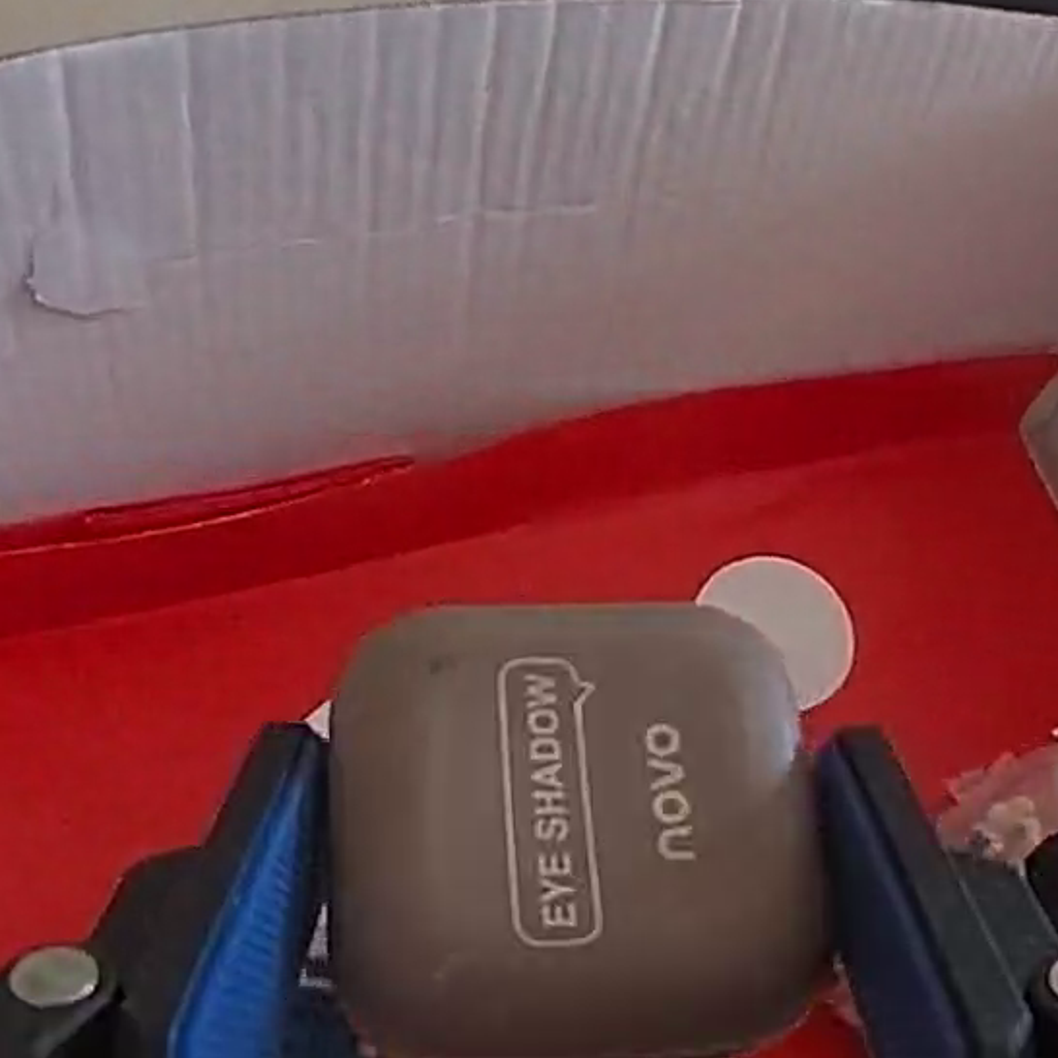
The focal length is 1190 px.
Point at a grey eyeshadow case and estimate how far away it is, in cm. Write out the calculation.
Pixel: (574, 818)
Edges: (332, 842), (817, 836)
Apparent size = sqrt((817 - 332)^2 + (842 - 836)^2) = 485 px
Actual size ≈ 4.6 cm
Depth = focal length * actual size / apparent size = 1190 * 4.6 / 485 = 11.3 cm
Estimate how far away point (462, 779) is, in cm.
10.8
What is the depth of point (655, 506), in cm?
22.7
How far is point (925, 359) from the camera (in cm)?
22.7
